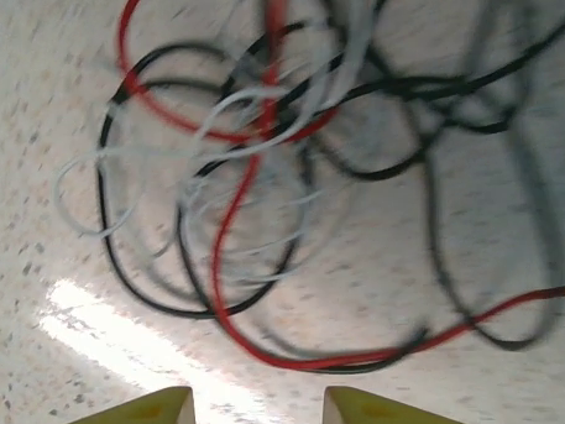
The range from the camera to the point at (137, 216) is 19 centimetres.
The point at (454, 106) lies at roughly 19 centimetres from the camera.
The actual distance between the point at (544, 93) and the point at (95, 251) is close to 18 centimetres.
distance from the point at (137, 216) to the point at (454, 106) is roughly 13 centimetres
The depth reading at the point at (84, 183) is 19 centimetres.
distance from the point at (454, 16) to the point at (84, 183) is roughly 16 centimetres
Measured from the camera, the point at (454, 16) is 19 centimetres away.
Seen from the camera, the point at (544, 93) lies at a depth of 19 centimetres.
